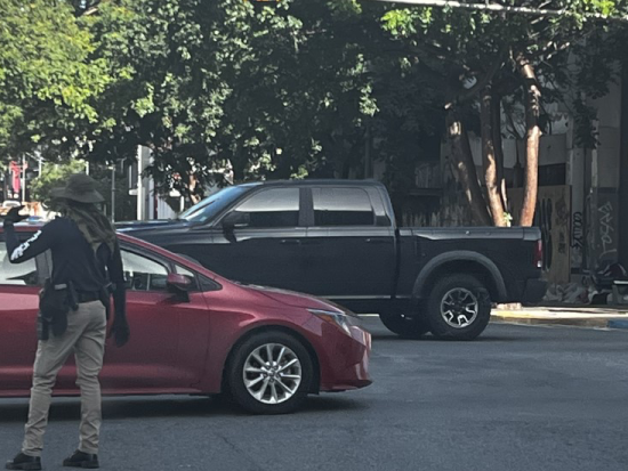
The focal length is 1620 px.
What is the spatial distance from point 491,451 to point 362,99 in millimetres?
23432

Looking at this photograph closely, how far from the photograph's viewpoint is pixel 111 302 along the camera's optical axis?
10485 mm

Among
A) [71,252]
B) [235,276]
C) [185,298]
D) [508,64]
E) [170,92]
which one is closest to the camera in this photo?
[71,252]

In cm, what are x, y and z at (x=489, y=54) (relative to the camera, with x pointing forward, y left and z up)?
(3009, -328, 340)

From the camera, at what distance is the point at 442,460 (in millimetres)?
9982

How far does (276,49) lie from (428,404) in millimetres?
20297

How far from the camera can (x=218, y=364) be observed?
1178cm

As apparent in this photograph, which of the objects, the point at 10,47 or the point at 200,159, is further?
the point at 200,159

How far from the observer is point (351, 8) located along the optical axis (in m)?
28.8

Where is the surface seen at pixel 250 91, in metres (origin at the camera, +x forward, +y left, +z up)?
(34.01, 1.34, 3.03)

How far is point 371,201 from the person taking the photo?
19.5 meters

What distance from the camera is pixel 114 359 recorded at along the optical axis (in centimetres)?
1157

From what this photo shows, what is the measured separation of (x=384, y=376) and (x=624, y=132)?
20.7 m

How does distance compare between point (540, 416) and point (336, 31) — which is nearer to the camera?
point (540, 416)

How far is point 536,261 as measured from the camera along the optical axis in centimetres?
2006

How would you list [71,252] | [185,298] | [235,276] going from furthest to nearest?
[235,276]
[185,298]
[71,252]

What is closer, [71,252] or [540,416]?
[71,252]

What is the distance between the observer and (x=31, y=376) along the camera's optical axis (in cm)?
1144

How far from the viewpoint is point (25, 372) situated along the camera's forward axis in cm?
1139

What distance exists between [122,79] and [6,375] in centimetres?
2787

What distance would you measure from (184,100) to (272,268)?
23367mm

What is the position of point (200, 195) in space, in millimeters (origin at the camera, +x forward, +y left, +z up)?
(50766, 3562, 1255)

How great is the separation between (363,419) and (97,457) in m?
2.65
